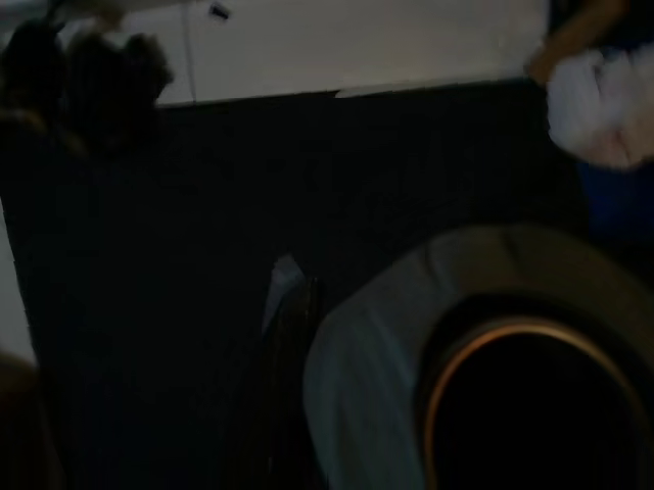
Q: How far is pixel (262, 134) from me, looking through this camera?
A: Measured from the camera, pixel (262, 134) is 592 mm away.
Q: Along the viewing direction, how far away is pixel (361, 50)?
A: Relative to the camera, pixel (361, 50) sits at a depth of 541 mm.
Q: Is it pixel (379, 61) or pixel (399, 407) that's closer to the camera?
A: Comparing pixel (379, 61) and pixel (399, 407), the smaller distance from the camera belongs to pixel (399, 407).
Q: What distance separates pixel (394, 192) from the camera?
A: From where the picture was taken, pixel (394, 192) is about 585 mm away.
